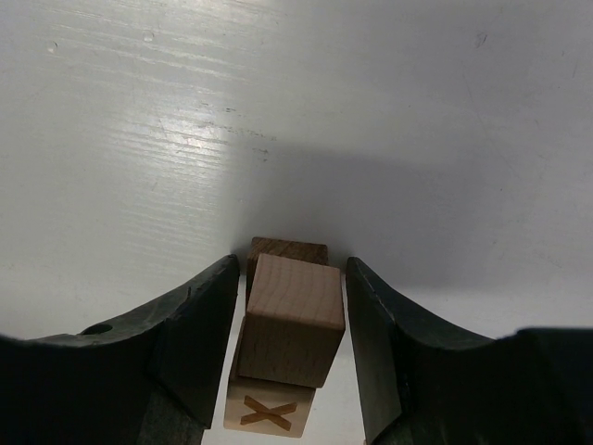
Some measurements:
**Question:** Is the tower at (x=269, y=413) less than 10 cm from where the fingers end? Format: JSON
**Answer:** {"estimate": true}

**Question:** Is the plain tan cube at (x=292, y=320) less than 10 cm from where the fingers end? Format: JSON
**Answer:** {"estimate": true}

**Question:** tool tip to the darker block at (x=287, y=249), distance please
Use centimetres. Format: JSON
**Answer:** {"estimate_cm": 1.1}

